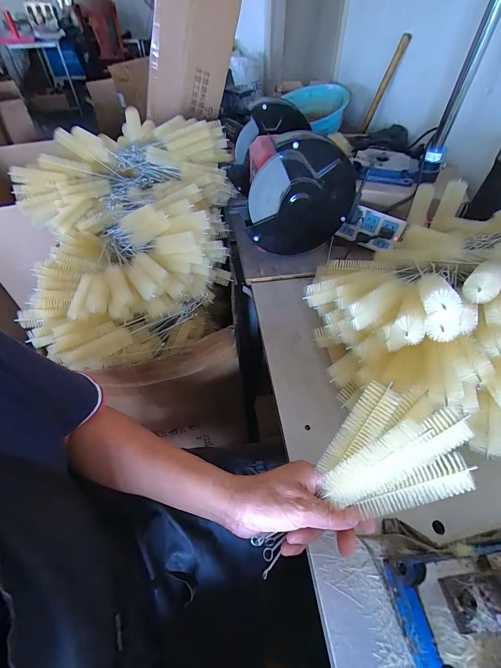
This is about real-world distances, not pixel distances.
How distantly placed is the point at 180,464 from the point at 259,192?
0.50m

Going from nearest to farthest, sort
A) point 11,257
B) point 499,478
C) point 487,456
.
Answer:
point 487,456, point 499,478, point 11,257

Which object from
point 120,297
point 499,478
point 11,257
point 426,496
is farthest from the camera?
point 11,257

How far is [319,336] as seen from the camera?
520mm

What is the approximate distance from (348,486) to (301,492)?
0.05 metres

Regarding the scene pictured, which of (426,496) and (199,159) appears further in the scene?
(199,159)

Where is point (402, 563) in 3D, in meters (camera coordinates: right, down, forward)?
(0.161, 0.243, 0.331)

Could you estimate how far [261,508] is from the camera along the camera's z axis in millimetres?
300

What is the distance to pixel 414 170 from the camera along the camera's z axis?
2.500 feet

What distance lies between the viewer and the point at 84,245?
2.419 ft

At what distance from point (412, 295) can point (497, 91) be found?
66.7 cm

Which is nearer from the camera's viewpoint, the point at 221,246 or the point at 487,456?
the point at 487,456

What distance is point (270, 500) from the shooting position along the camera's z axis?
30.2 centimetres

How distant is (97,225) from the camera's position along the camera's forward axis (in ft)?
2.45

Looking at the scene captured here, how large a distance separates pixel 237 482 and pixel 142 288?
0.40 meters

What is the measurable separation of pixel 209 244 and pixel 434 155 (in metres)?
0.58

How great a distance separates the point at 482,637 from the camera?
27.4cm

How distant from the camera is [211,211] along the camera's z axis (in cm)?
70.1

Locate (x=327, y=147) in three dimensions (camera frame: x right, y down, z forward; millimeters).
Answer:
(136, -329, 552)

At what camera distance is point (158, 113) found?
1.26m

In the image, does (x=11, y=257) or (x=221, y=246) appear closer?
(x=221, y=246)

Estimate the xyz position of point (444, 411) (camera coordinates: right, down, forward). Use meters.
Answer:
(0.192, 0.077, 0.309)

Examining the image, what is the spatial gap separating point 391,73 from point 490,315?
1.16 meters
